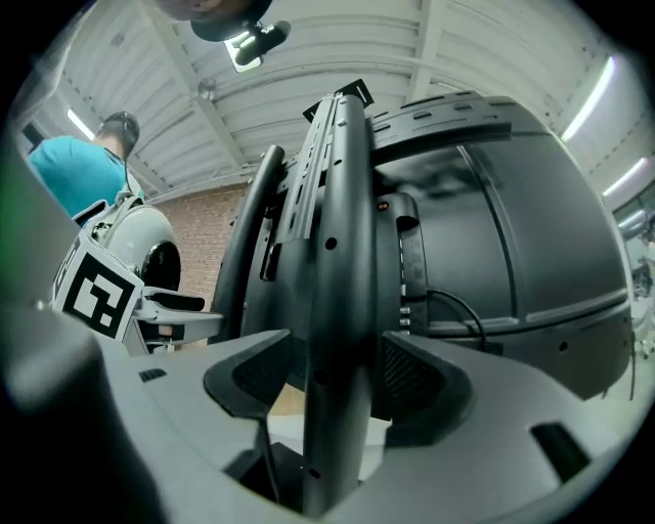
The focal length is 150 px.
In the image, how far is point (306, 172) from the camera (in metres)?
0.258

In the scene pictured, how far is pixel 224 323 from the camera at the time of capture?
0.165 m

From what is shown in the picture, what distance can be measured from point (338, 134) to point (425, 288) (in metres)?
0.222

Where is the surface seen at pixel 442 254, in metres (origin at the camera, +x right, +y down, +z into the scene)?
(0.150, -0.006, 0.179)

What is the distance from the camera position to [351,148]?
0.481 ft

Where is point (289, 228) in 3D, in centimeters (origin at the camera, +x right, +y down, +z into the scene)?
(-6.2, -4.6, 23.1)

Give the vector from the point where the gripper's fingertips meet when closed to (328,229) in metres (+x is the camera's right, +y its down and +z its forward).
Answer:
(0.006, -0.075, 0.010)

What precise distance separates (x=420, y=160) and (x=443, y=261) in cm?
20.0

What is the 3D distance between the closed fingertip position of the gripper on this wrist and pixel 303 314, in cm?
12.8

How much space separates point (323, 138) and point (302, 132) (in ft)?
4.979

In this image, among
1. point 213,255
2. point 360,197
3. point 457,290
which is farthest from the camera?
point 213,255

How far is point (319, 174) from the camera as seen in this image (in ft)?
0.778

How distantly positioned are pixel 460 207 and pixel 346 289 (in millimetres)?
212

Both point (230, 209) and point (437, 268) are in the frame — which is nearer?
point (437, 268)

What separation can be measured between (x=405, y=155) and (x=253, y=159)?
83.25 inches

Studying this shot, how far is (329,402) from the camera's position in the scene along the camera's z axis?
87mm

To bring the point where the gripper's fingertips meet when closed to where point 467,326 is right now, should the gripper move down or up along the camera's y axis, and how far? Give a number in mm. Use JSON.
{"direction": "down", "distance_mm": 26}

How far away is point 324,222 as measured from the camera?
12.0 centimetres

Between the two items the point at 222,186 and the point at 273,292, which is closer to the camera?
the point at 273,292

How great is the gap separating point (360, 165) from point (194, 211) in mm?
2344

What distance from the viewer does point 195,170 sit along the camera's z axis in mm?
1663

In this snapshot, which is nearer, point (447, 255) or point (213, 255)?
point (447, 255)

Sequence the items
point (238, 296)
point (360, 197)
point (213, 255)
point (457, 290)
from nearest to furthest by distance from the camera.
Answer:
point (360, 197) < point (457, 290) < point (238, 296) < point (213, 255)

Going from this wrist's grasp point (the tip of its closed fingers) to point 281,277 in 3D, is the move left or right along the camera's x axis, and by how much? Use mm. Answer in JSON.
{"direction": "left", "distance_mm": 81}

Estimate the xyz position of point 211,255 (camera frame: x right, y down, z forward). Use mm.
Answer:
(-1223, -34, 1369)

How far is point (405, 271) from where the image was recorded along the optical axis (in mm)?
189

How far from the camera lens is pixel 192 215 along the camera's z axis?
1563mm
